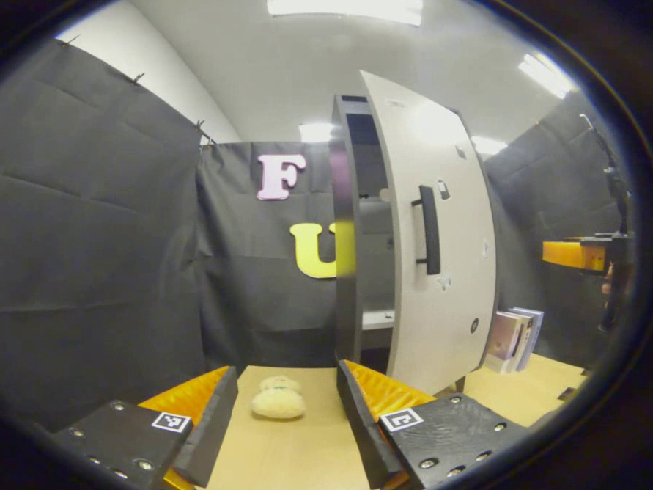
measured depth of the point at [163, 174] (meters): 0.789
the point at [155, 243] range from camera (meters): 0.725
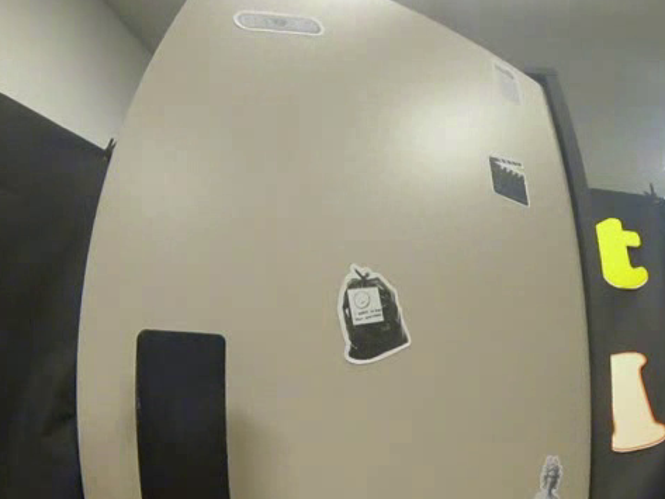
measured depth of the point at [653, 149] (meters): 2.478
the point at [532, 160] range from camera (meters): 0.349
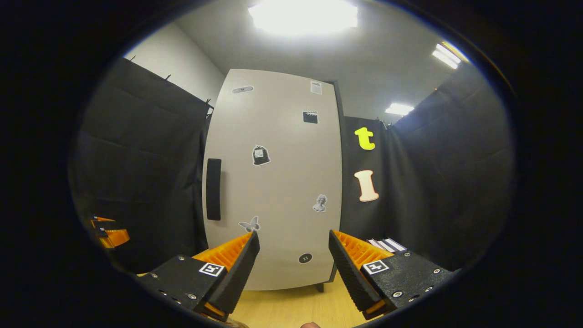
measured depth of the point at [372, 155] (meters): 1.142
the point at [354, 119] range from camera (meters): 1.294
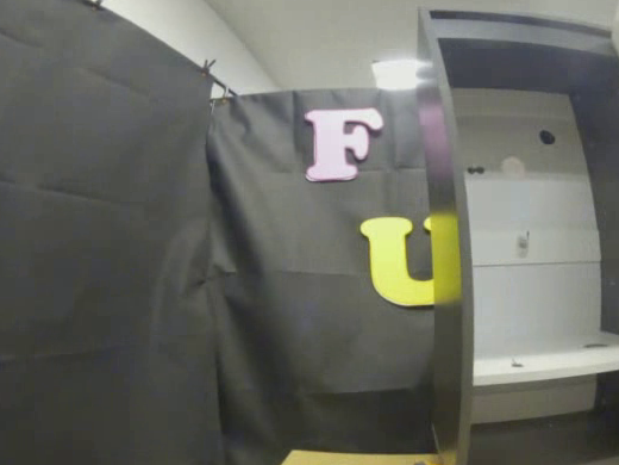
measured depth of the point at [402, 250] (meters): 1.089
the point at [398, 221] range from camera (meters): 1.129
